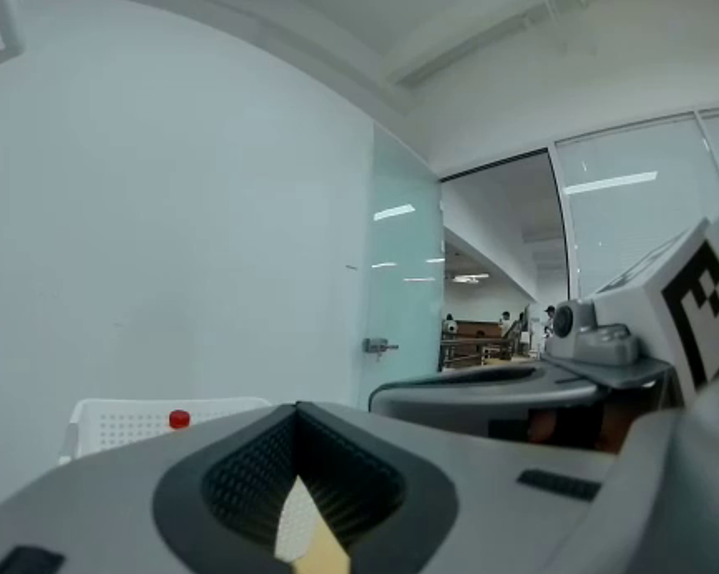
1. Any basket in view?
yes
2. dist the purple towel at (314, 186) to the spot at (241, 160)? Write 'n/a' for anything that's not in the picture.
n/a
